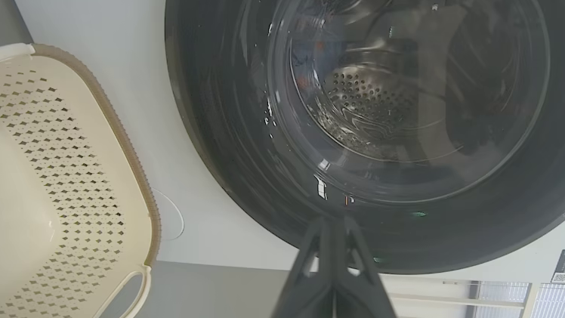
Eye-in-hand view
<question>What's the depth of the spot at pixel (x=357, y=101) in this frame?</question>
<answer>Approximately 41.4 cm.</answer>
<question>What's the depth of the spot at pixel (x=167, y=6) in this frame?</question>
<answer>Approximately 36.7 cm.</answer>
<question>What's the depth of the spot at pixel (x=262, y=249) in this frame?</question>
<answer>Approximately 55.3 cm.</answer>
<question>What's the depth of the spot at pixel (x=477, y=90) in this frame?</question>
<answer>Approximately 36.3 cm.</answer>
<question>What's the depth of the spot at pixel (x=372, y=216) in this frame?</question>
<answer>Approximately 43.6 cm.</answer>
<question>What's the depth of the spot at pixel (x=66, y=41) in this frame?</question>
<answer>Approximately 46.0 cm.</answer>
